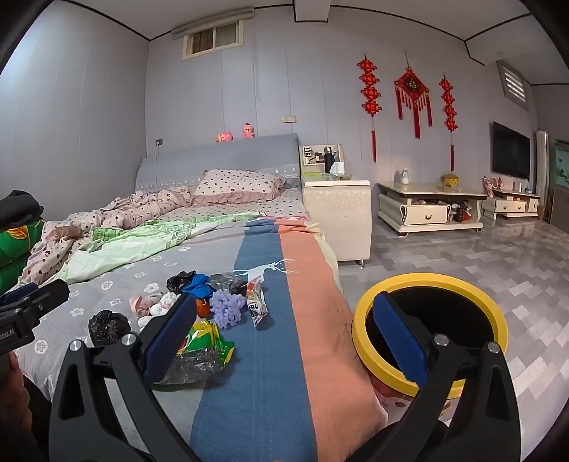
Do you have the snack bag in sight?
yes
Guess how far the point at (314, 121) is from the lens. (Unit: centimetres) A rough figure will do.
approximately 226cm
